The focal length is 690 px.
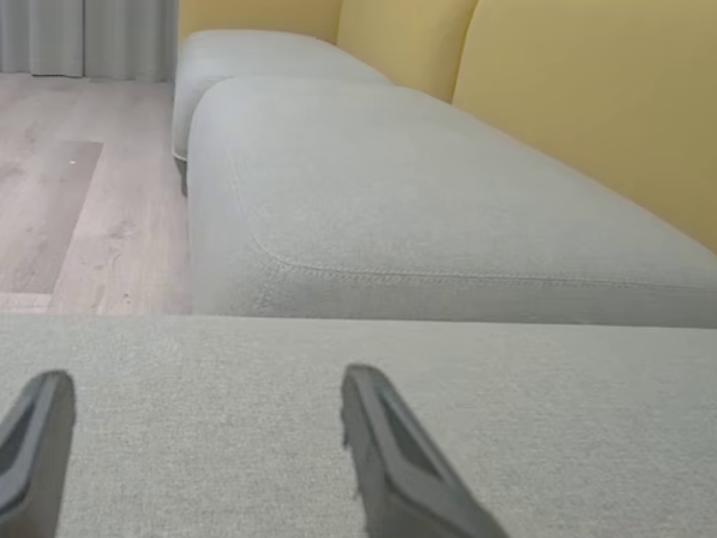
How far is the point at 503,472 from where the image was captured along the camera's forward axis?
1.109ft

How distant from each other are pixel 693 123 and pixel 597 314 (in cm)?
38.9

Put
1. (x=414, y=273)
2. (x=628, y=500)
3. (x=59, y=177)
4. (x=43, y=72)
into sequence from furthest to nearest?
(x=43, y=72) → (x=59, y=177) → (x=414, y=273) → (x=628, y=500)

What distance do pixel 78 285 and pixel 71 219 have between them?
39.8cm

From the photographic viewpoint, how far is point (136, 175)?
2.036m

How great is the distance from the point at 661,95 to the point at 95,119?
7.164ft

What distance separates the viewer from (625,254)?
805mm

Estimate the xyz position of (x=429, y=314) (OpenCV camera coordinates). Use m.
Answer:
(0.067, 0.045, 0.710)

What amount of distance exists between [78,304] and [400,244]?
752 mm

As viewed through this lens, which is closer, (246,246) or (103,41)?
(246,246)

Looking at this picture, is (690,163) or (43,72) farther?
(43,72)

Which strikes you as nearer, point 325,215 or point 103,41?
point 325,215

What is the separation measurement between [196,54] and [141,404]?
78.53 inches

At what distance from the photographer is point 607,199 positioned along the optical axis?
981 mm

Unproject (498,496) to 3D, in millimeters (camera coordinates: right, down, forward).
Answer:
(62, 102, 321)

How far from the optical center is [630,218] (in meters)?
0.921

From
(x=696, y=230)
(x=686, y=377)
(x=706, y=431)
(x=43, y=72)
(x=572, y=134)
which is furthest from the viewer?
(x=43, y=72)

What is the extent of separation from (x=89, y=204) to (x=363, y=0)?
52.06 inches

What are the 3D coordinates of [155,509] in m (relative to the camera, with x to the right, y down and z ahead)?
(-0.084, 0.101, 0.274)

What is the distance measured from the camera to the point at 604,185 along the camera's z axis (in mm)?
1161

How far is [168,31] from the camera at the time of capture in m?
3.623

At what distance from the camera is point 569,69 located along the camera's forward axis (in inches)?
51.36

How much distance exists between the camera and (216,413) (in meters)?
0.346
